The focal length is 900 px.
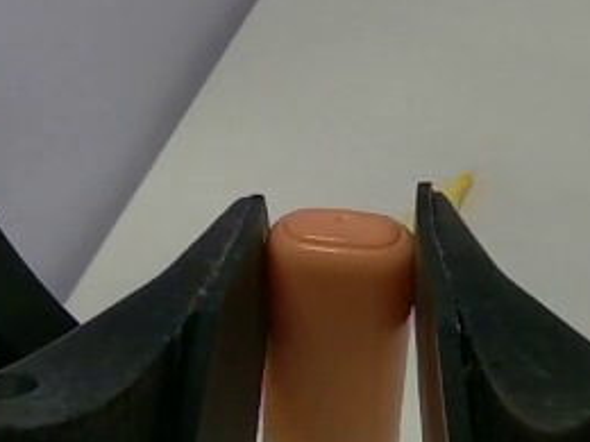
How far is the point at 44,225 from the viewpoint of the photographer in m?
0.734

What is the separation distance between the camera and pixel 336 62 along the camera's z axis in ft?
2.053

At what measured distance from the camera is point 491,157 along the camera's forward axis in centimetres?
48.3

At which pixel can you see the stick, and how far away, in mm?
(332, 418), 155 mm

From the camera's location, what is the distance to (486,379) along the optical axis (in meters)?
0.078

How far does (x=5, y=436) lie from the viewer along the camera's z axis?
1.82 inches

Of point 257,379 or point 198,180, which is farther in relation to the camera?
point 198,180

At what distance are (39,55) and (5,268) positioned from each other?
1.800 ft

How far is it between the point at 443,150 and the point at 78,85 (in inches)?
13.15

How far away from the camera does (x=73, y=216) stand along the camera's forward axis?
74.5 centimetres

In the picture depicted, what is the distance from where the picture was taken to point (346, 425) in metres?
0.156

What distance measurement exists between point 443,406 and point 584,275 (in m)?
0.352

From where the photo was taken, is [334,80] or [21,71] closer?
[334,80]

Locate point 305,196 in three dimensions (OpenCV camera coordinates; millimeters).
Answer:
(7, -17, 583)

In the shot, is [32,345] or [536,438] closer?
[536,438]

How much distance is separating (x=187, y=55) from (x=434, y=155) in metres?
0.314

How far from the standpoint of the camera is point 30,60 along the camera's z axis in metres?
0.691

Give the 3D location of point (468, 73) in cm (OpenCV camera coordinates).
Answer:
(10.4, -8.8, 52.6)
